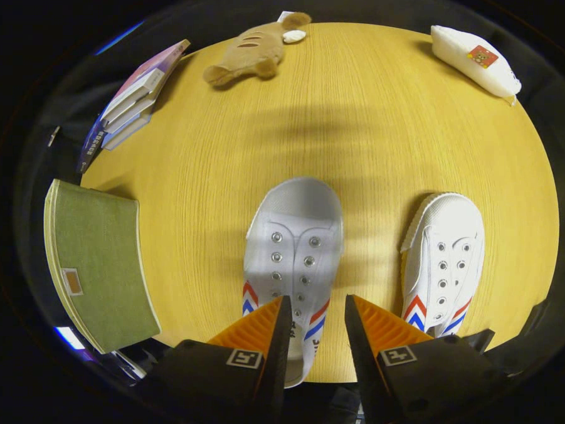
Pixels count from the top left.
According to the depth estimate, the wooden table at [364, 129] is 0.209 metres from the camera.
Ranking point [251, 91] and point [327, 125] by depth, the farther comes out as point [251, 91].
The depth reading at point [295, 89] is 0.244 metres.
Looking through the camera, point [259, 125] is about 0.248 metres away.
